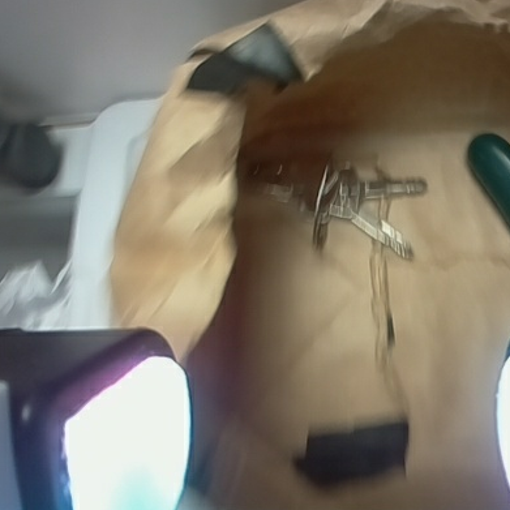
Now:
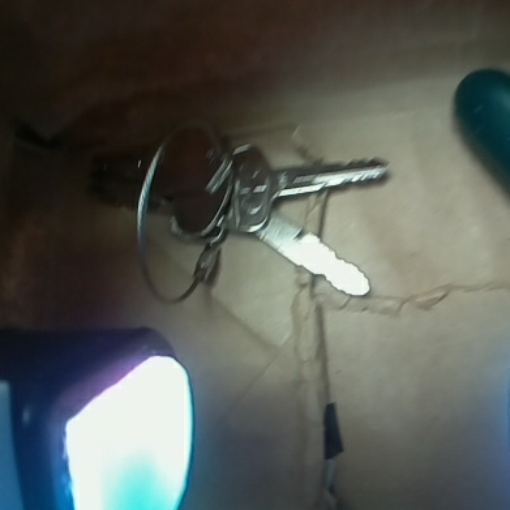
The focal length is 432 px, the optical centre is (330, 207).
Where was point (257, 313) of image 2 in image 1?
[349, 264]
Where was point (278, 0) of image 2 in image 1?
[375, 86]
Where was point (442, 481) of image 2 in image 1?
[450, 360]
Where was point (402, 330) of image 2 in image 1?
[431, 278]
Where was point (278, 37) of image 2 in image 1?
[369, 104]
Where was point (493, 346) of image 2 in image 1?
[480, 289]
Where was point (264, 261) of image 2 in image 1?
[353, 234]
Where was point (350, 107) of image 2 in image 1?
[405, 147]
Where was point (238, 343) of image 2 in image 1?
[337, 280]
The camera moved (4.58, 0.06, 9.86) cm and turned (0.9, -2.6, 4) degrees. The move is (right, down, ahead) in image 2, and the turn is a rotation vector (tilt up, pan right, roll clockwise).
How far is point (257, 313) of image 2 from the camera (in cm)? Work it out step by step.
In image 1: (349, 264)
Lens distortion: small
Corrected for the turn = (349, 264) rotated by (-0.9, 2.6, -4) degrees = (373, 269)
Disparity in x = 373 - 257 = 116 px
Pixels from centre = 373 - 330 = 43 px
Depth = (focal length × move right - pixels from centre × move ahead) / disparity = (432 × 4.58 - 43 × 9.86) / 116 = (1978.56 - 423.98) / 116 = 1554.58 / 116 = 13.4 cm
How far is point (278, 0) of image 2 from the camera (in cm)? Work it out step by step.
In image 1: (375, 86)
Lens distortion: small
Corrected for the turn = (375, 86) rotated by (-0.9, 2.6, -4) degrees = (386, 89)
Disparity in x = 386 - 278 = 108 px
Pixels from centre = 386 - 330 = 56 px
Depth = (focal length × move right - pixels from centre × move ahead) / disparity = (432 × 4.58 - 56 × 9.86) / 108 = (1978.56 - 552.16) / 108 = 1426.4 / 108 = 13.2 cm
